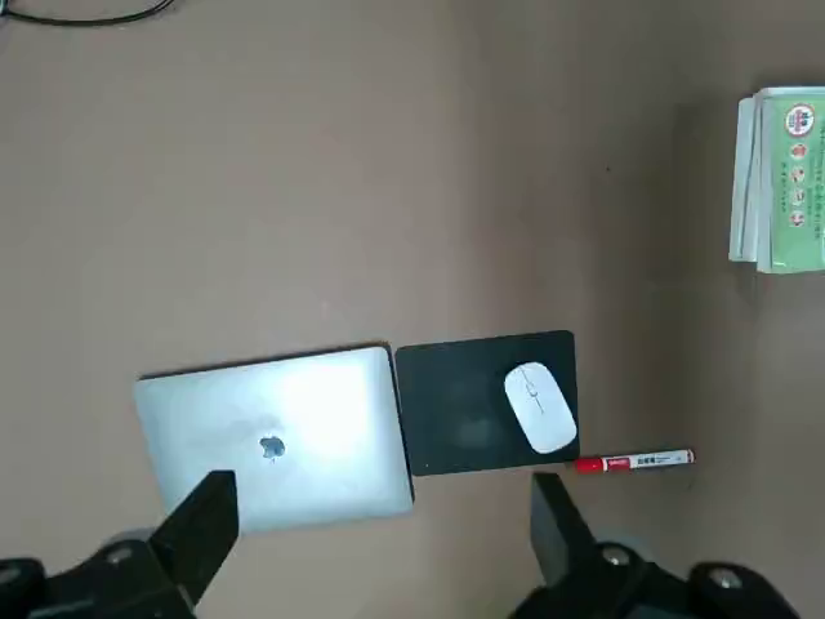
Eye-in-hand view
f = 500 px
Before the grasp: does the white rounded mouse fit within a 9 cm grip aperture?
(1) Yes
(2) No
(1) Yes
